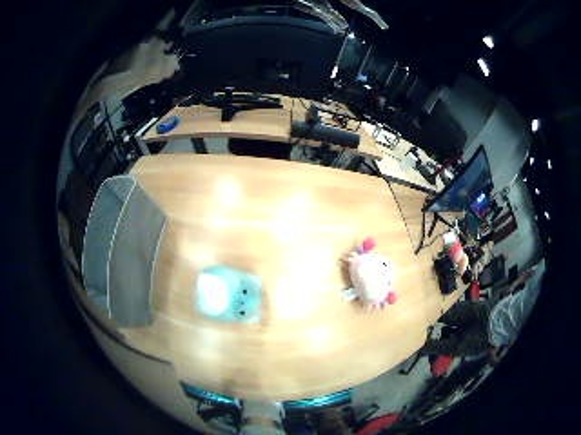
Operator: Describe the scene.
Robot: A fisheye view shows a light wooden table with a pale blue object with a simple face and a white and pink plush toy on it. A grey bin-like object stands at the left side of the table. Behind and to the right are another desk, a monitor and assorted equipment in a dim room.
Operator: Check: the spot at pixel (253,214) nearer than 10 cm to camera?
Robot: No
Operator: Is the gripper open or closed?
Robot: The gripper looks open, with its teal-edged parts spread apart at the bottom of the view.
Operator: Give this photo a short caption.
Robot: Fisheye view of toys on a wooden table
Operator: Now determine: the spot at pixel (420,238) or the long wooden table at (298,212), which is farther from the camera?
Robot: The spot at pixel (420,238)
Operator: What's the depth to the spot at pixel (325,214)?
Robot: Roughly 41.3 cm
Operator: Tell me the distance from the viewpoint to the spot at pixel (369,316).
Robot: Roughly 25.9 cm
